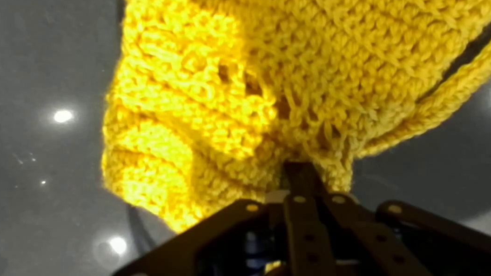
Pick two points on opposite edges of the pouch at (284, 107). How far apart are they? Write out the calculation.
Actual size ≈ 17.4 cm
Edges: (105, 107), (459, 107)
Size in the image = 459 - 105 = 354 px
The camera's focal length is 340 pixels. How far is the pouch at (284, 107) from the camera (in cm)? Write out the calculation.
Distance = focal length * actual size / size in the image = 340 * 17.4 / 354 = 16.7 cm
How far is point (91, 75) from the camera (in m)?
0.211
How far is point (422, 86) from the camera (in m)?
0.149
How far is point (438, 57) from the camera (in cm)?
14.5
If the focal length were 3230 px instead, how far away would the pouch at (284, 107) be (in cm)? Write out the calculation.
Distance = focal length * actual size / size in the image = 3230 * 17.4 / 354 = 158.8 cm
